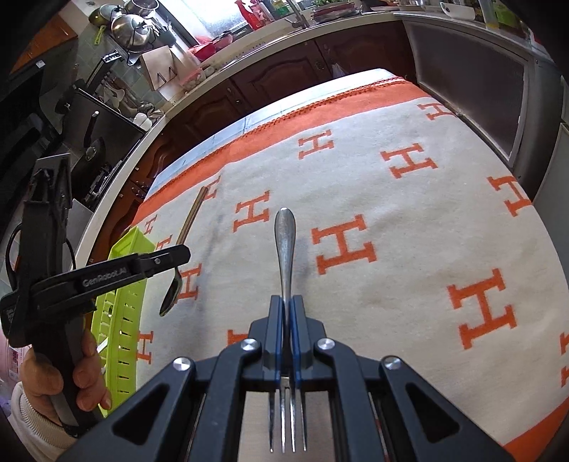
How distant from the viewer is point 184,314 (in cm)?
20.7

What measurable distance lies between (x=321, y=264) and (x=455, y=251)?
103mm

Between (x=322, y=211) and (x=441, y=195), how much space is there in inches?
4.27

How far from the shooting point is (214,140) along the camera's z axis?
443 millimetres

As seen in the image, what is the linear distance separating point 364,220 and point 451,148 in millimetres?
129

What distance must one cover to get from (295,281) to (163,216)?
1.001 ft

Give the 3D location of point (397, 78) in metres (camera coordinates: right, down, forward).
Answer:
(0.200, -0.298, 0.263)

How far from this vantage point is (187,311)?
0.208 meters

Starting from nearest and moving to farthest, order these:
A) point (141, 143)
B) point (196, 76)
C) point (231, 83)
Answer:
point (141, 143) < point (231, 83) < point (196, 76)

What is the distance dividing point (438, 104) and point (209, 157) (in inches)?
15.80

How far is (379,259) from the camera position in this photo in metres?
0.146

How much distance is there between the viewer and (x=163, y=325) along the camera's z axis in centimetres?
21.6

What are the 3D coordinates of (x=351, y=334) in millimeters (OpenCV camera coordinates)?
(43, 59, 130)

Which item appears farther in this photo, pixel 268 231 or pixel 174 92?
pixel 174 92

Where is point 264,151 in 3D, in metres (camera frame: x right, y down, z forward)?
(-0.030, -0.133, 0.292)

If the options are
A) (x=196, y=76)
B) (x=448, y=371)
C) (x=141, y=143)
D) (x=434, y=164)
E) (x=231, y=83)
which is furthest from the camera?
(x=196, y=76)

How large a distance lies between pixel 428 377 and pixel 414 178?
15.7 cm

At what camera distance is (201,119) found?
80.5 centimetres

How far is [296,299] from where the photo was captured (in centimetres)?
11.4

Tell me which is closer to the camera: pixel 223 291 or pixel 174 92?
pixel 223 291

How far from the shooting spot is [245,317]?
17.3cm

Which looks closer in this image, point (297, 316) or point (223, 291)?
point (297, 316)

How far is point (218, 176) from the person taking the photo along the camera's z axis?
0.317m
